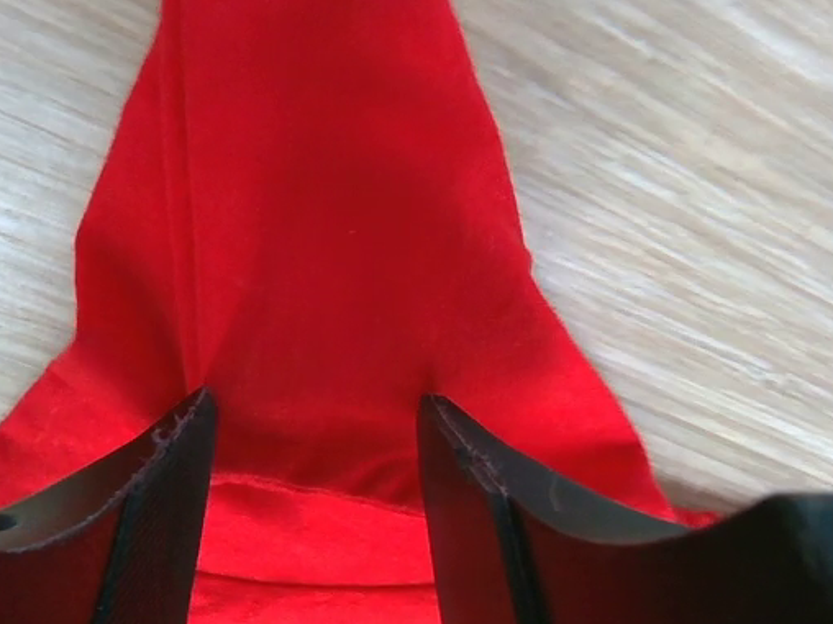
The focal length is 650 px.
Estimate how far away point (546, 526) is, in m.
0.073
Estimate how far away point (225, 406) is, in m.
0.152
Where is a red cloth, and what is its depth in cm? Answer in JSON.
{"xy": [302, 249], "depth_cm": 13.9}
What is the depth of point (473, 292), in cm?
14.5
